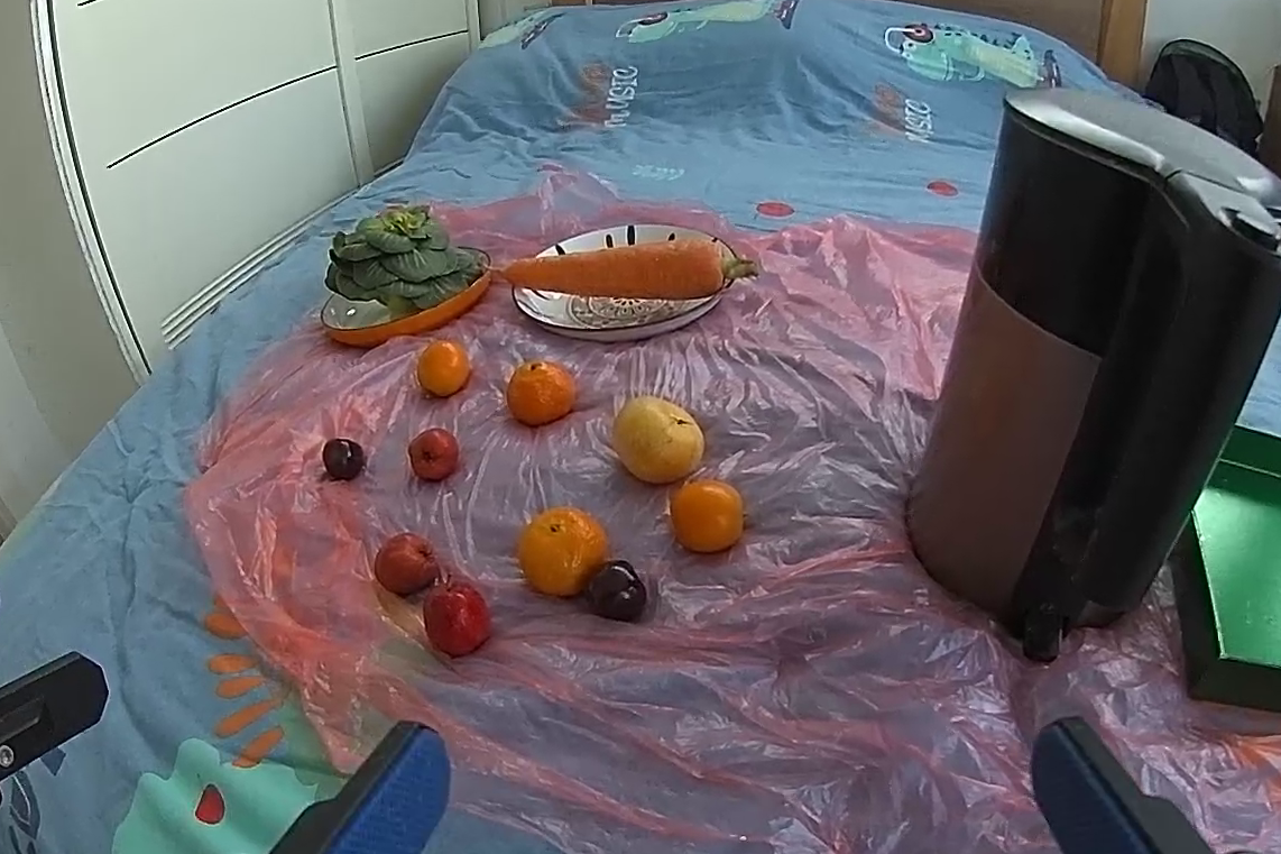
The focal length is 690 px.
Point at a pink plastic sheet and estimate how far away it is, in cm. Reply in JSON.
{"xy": [802, 714], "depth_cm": 28.5}
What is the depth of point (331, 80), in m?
1.048
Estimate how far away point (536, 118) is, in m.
1.069
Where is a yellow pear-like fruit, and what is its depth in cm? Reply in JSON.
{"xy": [659, 441], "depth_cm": 37.9}
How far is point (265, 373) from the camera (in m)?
0.493
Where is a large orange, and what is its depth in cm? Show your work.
Pixel: (559, 542)
Opposite edges: (532, 586), (588, 514)
Apparent span = sqrt((588 - 532)^2 + (586 - 514)^2) = 91 px
True span ≈ 4.6 cm
Depth = focal length * true span / apparent span = 690 * 4.6 / 91 = 34.9 cm
